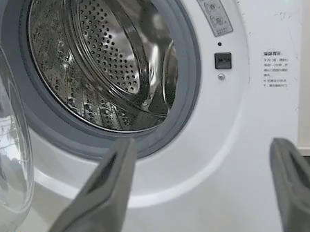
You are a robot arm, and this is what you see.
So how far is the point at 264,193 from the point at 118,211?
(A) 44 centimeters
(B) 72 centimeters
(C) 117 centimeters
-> (A) 44 centimeters
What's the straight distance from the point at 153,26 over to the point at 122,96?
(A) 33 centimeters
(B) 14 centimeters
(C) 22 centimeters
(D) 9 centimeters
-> (C) 22 centimeters
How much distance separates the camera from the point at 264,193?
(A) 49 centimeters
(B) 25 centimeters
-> (A) 49 centimeters
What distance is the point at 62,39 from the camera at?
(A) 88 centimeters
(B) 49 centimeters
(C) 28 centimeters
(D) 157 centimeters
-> (A) 88 centimeters
